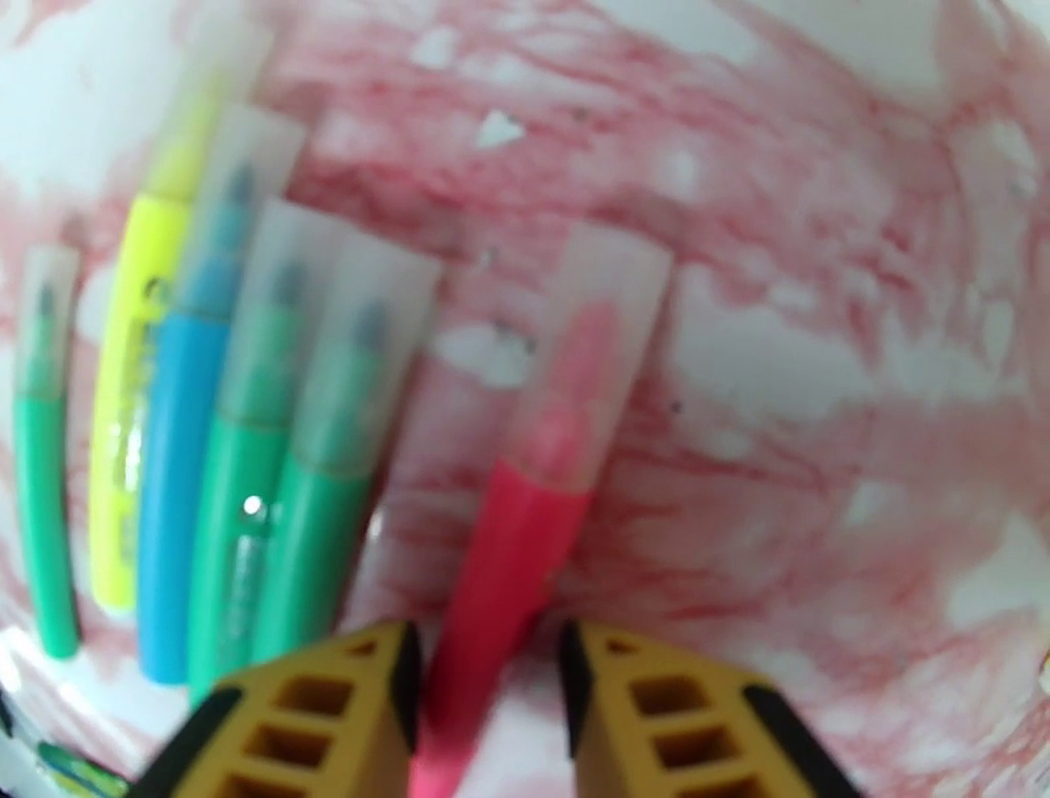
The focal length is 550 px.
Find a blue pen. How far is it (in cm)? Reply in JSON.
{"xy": [256, 147], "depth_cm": 7.9}
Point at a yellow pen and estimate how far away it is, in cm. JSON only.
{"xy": [227, 59], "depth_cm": 8.2}
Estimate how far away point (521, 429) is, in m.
0.079
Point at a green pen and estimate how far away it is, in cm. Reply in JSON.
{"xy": [53, 267], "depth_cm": 9.1}
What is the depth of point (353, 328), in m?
0.079
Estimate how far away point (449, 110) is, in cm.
8.1
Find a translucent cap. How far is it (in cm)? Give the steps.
Location: (610, 284)
Edge pixels: (542, 482), (628, 232)
Span in pixels = √((628 − 542)² + (482 − 232)²) = 264 px
Actual span ≈ 3.9 cm
Depth = focal length × actual span / span in pixels = 550 × 3.9 / 264 = 8.1 cm
